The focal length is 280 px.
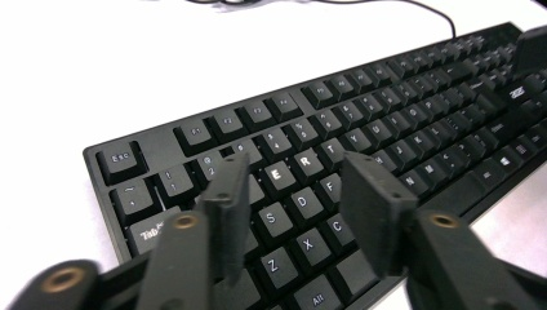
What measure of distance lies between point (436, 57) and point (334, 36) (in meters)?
0.09

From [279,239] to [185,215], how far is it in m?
0.07

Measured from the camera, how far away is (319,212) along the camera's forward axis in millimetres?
139

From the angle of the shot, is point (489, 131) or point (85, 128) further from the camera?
point (489, 131)

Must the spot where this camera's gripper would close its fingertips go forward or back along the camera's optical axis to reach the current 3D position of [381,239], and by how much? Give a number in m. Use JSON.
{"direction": "back", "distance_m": 0.040}

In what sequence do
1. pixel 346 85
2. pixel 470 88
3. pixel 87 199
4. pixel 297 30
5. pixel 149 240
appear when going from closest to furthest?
1. pixel 149 240
2. pixel 87 199
3. pixel 346 85
4. pixel 470 88
5. pixel 297 30

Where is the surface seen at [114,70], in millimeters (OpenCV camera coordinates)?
(-107, -57, 186)

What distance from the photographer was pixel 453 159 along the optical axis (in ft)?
0.58

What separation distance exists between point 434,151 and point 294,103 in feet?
0.32

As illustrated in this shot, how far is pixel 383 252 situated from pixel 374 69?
16.6 cm

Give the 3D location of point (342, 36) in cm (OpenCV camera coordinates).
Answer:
(6.5, -11.1, 26.3)

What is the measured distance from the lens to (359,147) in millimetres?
165

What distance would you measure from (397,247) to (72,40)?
0.23 metres

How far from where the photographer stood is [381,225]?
0.07 meters

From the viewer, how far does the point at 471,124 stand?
19.8 centimetres

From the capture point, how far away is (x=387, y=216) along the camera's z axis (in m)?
0.07

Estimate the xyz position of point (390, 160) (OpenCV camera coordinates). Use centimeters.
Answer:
(6.9, 0.3, 16.5)

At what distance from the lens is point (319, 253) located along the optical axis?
0.422 ft

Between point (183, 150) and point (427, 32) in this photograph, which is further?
point (427, 32)

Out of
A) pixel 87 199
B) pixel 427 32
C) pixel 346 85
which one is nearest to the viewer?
pixel 87 199

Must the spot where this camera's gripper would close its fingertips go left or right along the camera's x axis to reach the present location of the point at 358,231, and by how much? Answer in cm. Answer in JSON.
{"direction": "right", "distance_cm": 1.7}

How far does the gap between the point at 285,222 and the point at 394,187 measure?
0.219ft

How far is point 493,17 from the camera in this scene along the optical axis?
35.0 cm

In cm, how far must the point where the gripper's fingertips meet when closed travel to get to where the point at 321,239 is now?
4.0

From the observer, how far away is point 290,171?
15.2cm

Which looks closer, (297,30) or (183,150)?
(183,150)

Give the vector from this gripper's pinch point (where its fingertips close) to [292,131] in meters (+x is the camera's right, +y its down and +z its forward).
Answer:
(0.001, -0.021, 0.048)
